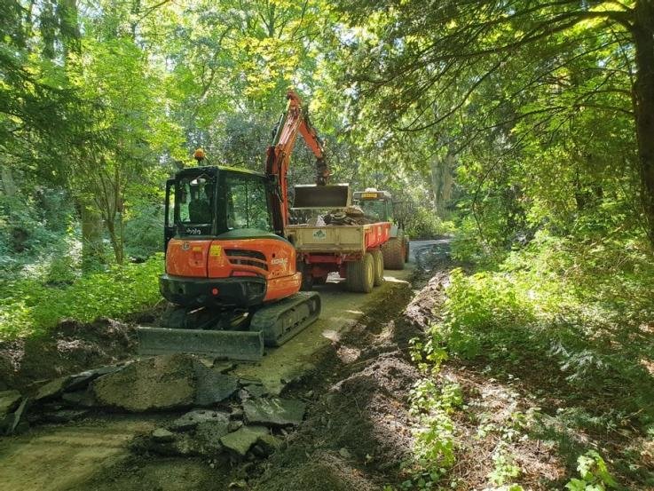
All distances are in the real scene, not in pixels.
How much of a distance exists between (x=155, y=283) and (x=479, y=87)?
6861 mm

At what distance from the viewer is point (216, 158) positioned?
58.3 feet

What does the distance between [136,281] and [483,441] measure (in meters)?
7.38

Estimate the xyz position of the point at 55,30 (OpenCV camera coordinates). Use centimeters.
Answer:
(-418, -331, 687)

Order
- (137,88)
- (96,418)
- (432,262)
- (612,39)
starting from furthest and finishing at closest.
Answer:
(432,262) → (137,88) → (612,39) → (96,418)

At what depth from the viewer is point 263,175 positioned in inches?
272

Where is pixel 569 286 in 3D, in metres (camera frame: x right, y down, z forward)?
(3.24, 0.55, 5.97)

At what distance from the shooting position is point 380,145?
20.1 feet

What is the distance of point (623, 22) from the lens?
4.58 m

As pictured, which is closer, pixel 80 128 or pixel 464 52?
pixel 464 52

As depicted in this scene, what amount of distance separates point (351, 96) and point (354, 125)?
436mm

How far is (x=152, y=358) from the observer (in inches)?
193

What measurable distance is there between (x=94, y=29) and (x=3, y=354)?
1617 cm

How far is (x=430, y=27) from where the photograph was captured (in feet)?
15.2

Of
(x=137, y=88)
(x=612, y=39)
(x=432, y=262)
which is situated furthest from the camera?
(x=432, y=262)

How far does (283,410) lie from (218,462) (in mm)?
939

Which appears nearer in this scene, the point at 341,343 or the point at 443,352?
the point at 443,352

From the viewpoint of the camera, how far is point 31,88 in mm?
6770

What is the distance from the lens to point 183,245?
6.11 m

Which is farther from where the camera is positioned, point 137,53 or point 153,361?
point 137,53

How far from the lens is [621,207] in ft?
18.5

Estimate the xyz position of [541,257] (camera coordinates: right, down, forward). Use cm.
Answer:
(325, 19, 675)

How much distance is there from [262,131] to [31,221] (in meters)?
8.36
